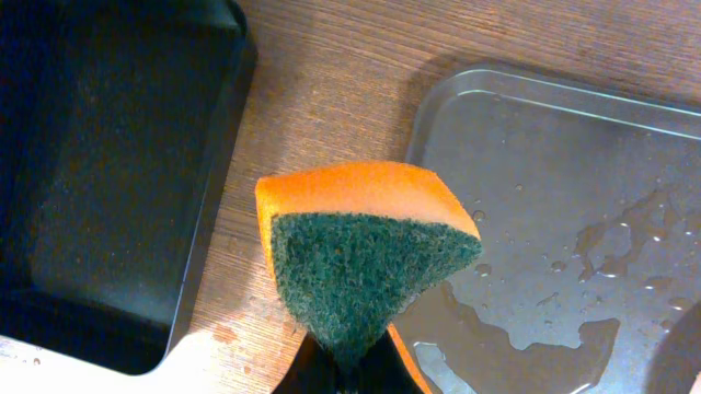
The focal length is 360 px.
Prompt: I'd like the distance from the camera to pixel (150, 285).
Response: 28.4 cm

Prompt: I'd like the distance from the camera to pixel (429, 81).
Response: 27.3 cm

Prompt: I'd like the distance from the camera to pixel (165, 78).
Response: 28.7 cm

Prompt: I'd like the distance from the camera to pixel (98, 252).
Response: 28.7 cm

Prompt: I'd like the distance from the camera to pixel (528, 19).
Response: 26.9 cm

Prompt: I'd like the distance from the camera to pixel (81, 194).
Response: 28.9 cm

